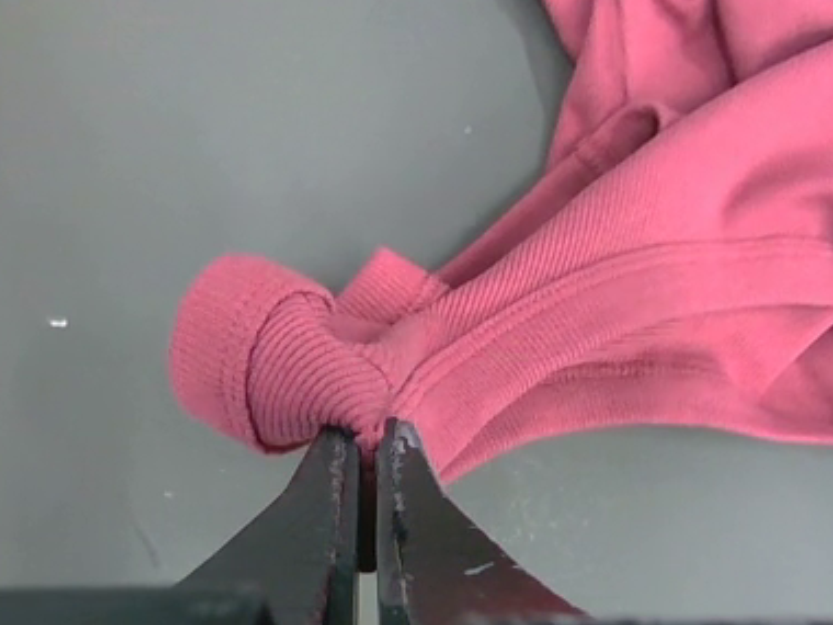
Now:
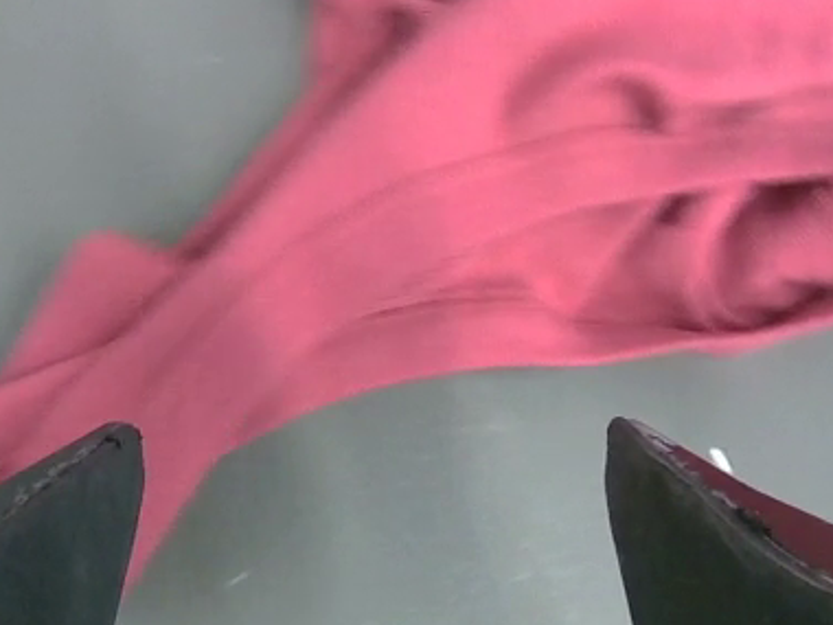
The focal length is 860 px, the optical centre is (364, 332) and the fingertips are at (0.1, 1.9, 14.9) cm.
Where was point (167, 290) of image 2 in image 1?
[430, 308]
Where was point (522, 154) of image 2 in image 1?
[735, 247]
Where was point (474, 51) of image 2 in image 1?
[708, 154]
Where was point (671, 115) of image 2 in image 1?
out of view
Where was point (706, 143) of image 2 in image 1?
out of view
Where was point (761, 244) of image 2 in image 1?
out of view
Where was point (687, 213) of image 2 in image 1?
out of view
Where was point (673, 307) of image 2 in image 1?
out of view
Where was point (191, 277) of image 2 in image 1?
[450, 301]
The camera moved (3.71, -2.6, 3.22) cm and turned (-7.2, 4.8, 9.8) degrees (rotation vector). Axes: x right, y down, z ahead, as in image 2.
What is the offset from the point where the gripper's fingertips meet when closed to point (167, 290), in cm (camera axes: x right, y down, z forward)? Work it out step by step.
In image 1: (430, 308)
Lens distortion: small
Corrected for the turn = (430, 308) rotated by (7.2, -4.8, -9.8) degrees = (344, 195)
Shift in x = 344 − 167 = 177 px
Pixels from centre = 344 − 364 = -20 px
Depth = (focal length × move right − pixels from centre × move ahead) / shift = (860 × 3.71 − (-20) × 3.22) / 177 = (3190.6 − (-64.4)) / 177 = 3255 / 177 = 18.4 cm
Right of the camera = (x − centre x) × depth / focal length = (167 − 364) × 18.4 / 860 = -4.2 cm
Down from the camera = (y − centre y) × depth / focal length = (290 − 332) × 18.4 / 860 = -0.9 cm
Offset = (right, down, depth) − fingertips = (-4.2, -0.9, 18.4) − (0.1, 1.9, 14.9) = (-4.3, -2.8, 3.5) cm
Would closing now pinch that exact spot? no
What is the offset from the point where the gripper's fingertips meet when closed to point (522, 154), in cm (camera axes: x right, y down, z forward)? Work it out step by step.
In image 1: (735, 247)
Lens distortion: small
Corrected for the turn = (735, 247) rotated by (7.2, -4.8, -9.8) degrees = (632, 85)
Shift in x = 632 − 522 = 110 px
Pixels from centre = 632 − 364 = 268 px
Depth = (focal length × move right − pixels from centre × move ahead) / shift = (860 × 3.71 − 268 × 3.22) / 110 = (3190.6 − 862.96) / 110 = 2327.64 / 110 = 21.2 cm
Right of the camera = (x − centre x) × depth / focal length = (522 − 364) × 21.2 / 860 = 3.9 cm
Down from the camera = (y − centre y) × depth / focal length = (154 − 332) × 21.2 / 860 = -4.4 cm
Offset = (right, down, depth) − fingertips = (3.9, -4.4, 21.2) − (0.1, 1.9, 14.9) = (3.8, -6.3, 6.3) cm
Would closing now pinch that exact spot? no
